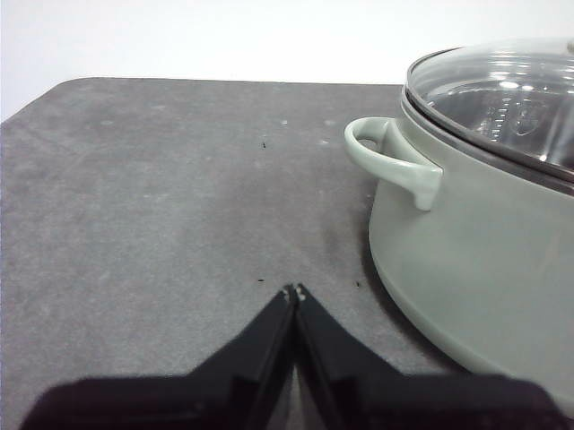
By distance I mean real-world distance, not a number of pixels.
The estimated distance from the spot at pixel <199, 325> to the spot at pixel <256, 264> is 7.0 cm.
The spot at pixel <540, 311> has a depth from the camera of 18.4 cm.
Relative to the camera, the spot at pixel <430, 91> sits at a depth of 27.5 cm.
